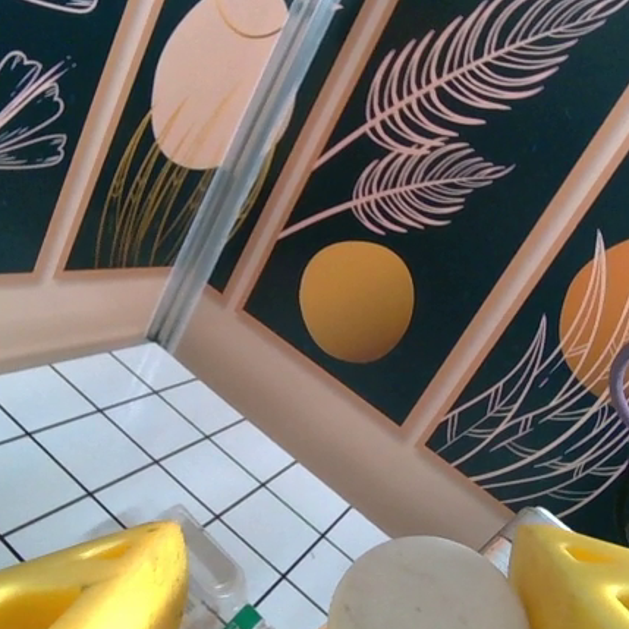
<question>Straight-line distance, gripper fingertips to the pale cap located at (427, 616), in cm?</question>
<answer>1.8 cm</answer>
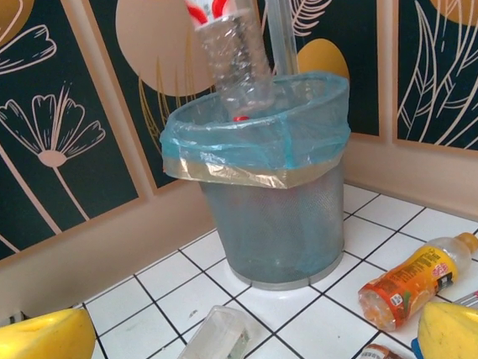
<question>Straight-line distance, gripper fingertips to the red-label bottle located at (230, 46)?
A: 16.8 cm B: 36.5 cm</question>
<answer>B: 36.5 cm</answer>
